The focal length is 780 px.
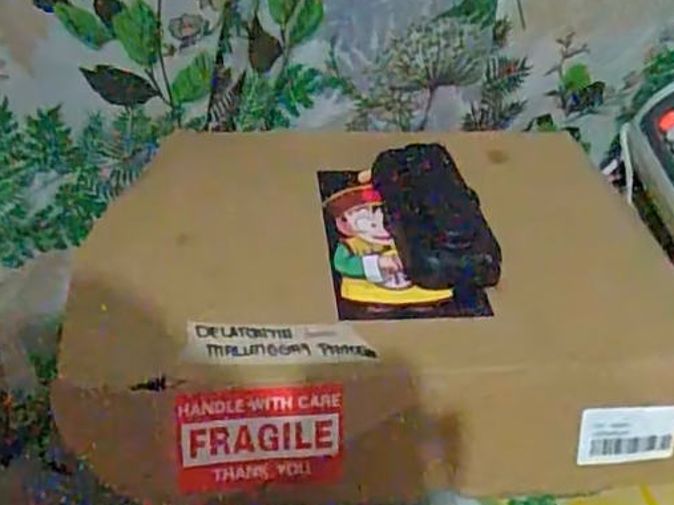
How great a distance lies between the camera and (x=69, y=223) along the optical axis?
1.822 ft

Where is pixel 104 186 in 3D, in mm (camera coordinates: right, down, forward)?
(-158, -45, 531)

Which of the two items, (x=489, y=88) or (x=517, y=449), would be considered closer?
(x=517, y=449)

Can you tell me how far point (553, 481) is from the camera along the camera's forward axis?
39.9cm

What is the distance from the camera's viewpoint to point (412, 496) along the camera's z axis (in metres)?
0.385

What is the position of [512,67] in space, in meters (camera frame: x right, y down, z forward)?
(0.121, -0.128, 0.531)

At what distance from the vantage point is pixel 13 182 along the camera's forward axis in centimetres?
51.5

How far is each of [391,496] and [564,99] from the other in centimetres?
31.3

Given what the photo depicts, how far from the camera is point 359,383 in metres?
0.365

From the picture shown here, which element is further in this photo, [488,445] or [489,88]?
[489,88]

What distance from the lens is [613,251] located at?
484 mm

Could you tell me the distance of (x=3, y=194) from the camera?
0.520 m

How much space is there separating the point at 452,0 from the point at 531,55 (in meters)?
0.100

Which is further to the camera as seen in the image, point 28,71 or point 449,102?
point 449,102

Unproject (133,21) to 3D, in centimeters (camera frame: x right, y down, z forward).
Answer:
(-11.1, -12.6, 41.8)

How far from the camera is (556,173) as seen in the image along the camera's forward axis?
1.659 feet

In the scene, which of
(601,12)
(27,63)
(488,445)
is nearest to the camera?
(488,445)

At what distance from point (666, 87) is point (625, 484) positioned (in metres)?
0.301

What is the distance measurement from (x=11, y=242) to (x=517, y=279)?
0.346 metres

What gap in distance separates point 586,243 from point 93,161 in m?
0.319

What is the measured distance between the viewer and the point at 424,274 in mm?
415

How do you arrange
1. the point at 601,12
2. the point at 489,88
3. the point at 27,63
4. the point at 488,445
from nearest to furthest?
the point at 488,445 < the point at 27,63 < the point at 601,12 < the point at 489,88

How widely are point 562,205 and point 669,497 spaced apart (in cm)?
17.4
